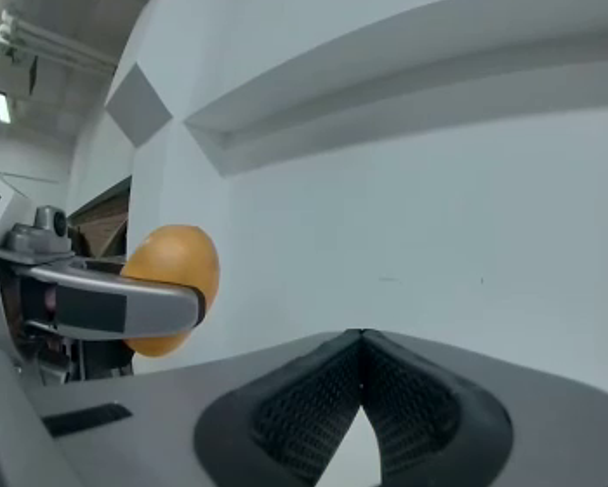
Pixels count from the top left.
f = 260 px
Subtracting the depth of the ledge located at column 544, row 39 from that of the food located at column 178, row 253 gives -97 millimeters.
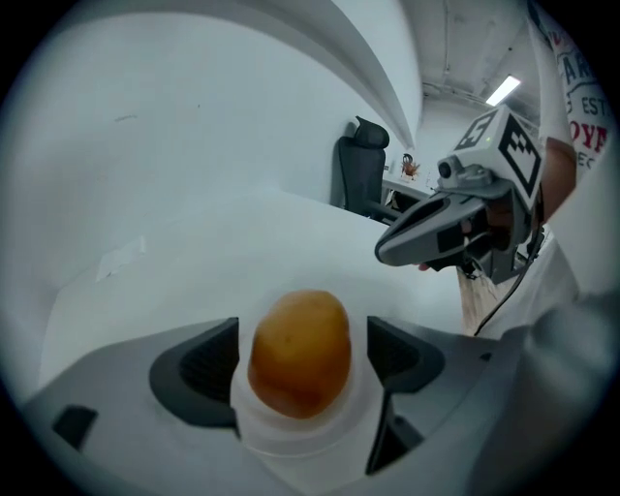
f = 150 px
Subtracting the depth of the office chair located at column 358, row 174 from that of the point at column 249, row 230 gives -518 millimeters.
